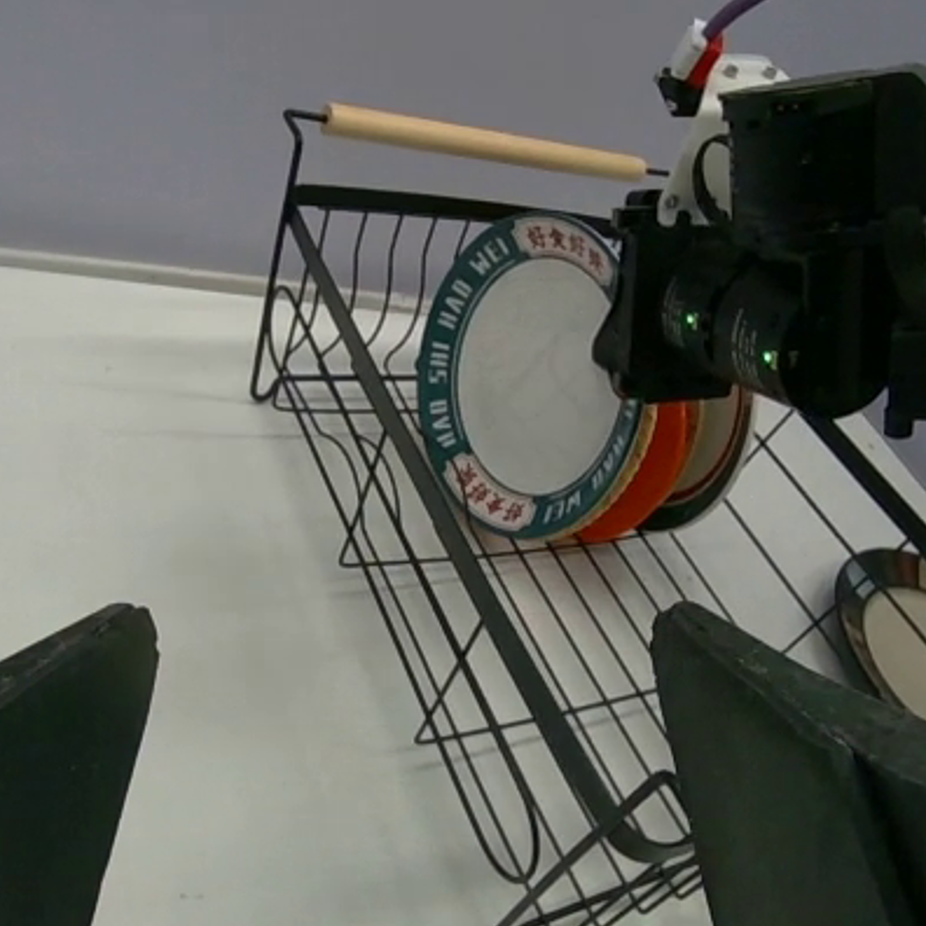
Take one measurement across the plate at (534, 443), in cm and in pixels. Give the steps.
True span ~ 20.5 cm
Edges: (487, 226), (568, 534)
Span in the image = sqrt((568 - 487)**2 + (534 - 226)**2) = 318 px
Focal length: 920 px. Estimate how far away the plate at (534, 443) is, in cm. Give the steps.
Depth = focal length * true span / span in the image = 920 * 20.5 / 318 = 59.3 cm
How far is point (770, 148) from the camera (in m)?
0.319
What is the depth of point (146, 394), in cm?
60.0
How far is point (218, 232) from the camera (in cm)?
70.8
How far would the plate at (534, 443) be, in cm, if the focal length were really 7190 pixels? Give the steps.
Depth = focal length * true span / span in the image = 7190 * 20.5 / 318 = 463.5 cm
